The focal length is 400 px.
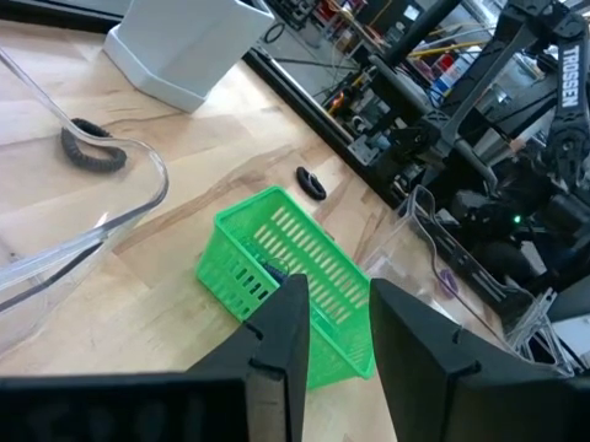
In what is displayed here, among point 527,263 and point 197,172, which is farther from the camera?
point 527,263

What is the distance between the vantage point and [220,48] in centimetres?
41.4

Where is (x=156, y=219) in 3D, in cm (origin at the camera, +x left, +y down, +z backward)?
(10.6, -0.1, -30.8)

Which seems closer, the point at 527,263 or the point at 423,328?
the point at 423,328

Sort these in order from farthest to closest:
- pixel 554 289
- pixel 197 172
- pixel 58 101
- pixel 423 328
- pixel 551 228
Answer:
pixel 554 289
pixel 551 228
pixel 197 172
pixel 58 101
pixel 423 328

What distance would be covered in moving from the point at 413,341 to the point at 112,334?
8.14 inches

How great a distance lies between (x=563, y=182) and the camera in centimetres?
55.9

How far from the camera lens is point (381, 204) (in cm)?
71.4

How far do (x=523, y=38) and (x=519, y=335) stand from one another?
1.575ft

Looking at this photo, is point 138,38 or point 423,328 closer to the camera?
point 423,328

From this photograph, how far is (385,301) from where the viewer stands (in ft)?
0.293

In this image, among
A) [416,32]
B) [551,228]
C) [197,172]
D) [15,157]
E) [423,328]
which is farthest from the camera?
[416,32]

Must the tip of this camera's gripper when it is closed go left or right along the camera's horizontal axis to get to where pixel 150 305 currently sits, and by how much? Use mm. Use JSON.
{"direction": "left", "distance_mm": 106}

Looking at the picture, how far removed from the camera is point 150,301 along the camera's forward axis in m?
0.260

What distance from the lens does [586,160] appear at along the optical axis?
0.547 m

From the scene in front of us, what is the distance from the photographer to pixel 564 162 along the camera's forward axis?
55.7cm

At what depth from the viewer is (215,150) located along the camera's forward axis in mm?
440

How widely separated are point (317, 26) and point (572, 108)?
129.37 inches

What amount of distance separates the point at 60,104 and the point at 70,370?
0.218 meters

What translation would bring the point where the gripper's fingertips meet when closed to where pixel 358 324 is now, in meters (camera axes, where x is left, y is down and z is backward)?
(-0.043, 0.073, -0.245)

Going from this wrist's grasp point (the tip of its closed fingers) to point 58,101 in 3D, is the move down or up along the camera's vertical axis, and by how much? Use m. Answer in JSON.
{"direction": "up", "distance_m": 0.116}

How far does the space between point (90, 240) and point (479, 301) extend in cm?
77.3

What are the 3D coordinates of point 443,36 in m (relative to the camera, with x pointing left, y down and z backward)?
(-0.443, -0.554, -1.173)

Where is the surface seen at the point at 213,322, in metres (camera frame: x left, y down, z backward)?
(0.057, 0.071, -0.280)

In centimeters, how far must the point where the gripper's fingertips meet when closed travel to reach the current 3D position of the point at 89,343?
17.4

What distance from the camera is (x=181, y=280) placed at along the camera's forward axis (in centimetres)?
28.8

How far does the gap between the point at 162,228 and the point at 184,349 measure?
98 millimetres
